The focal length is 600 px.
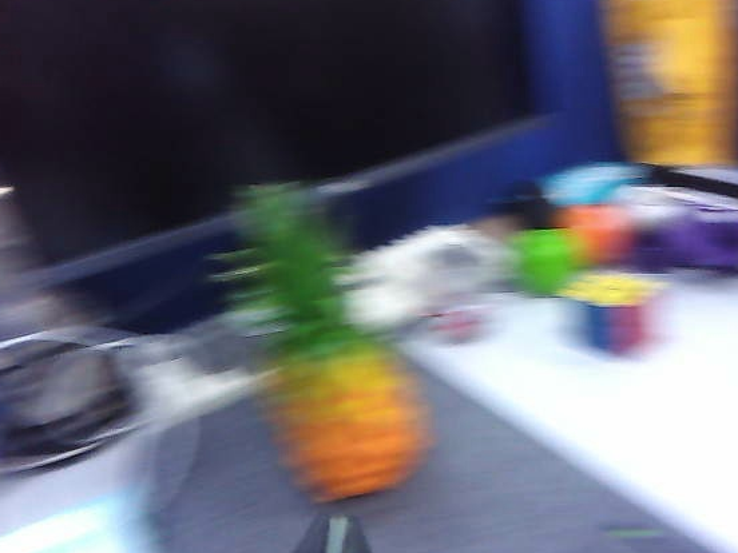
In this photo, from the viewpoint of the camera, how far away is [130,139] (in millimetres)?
543

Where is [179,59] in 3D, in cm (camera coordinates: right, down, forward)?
(-16.5, -19.0, 54.3)

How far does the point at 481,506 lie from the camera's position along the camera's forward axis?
1.290ft

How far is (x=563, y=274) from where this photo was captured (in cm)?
68.3

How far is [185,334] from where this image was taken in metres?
0.680

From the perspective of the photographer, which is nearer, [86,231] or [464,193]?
[86,231]

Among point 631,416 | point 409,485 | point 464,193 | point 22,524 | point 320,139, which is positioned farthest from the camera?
point 464,193

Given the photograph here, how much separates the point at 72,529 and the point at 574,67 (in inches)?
35.06

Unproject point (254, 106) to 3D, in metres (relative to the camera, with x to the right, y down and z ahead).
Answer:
(-0.108, -0.162, 0.583)

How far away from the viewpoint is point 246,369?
62.4cm

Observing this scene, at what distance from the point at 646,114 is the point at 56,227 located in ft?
2.610

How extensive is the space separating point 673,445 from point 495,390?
0.517 ft

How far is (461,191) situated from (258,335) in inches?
15.70

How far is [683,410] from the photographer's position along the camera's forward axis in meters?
0.469

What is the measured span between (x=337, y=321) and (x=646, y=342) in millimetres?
321

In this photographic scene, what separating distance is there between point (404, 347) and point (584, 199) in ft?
1.193

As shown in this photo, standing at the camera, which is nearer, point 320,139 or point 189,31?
point 189,31

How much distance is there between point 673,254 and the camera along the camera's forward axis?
25.04 inches

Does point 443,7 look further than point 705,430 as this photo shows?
Yes

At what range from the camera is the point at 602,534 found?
0.347 metres

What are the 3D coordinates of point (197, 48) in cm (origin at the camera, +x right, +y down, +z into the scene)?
(-15.1, -20.1, 54.8)

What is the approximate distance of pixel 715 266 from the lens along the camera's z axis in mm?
654

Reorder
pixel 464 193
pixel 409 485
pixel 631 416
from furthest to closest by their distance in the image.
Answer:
pixel 464 193, pixel 631 416, pixel 409 485
